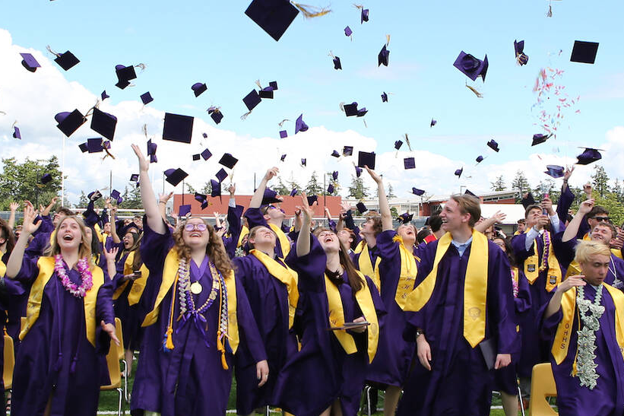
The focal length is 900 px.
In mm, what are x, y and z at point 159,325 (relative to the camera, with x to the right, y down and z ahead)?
(-936, 717, 5624)

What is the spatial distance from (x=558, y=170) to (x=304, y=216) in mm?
6849

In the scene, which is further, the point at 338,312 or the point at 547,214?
the point at 547,214

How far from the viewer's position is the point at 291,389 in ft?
19.3

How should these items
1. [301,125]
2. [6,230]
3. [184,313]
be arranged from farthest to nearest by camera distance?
[301,125]
[6,230]
[184,313]

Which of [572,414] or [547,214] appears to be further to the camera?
[547,214]

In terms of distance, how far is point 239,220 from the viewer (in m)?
10.3

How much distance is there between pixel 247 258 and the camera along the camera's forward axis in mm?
6382

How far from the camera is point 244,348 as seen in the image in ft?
19.2

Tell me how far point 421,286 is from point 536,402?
1339 mm

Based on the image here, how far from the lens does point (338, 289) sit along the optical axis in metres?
5.93

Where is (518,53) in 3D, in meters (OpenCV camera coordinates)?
(2.69, -2.01, 11.58)

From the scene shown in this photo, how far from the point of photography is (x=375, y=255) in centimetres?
862

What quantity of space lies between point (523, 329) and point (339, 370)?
2650 millimetres

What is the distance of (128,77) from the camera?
9.37m

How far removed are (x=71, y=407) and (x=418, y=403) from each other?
86.3 inches

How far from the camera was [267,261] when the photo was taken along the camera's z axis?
625 cm

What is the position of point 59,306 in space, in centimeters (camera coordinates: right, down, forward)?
(-156, 60, 563)

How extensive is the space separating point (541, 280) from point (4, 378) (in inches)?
184

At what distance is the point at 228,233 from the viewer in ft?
35.9

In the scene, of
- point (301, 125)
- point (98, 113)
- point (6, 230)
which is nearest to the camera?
point (6, 230)

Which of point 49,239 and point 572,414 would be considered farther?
point 49,239

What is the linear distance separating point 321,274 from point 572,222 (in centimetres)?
179
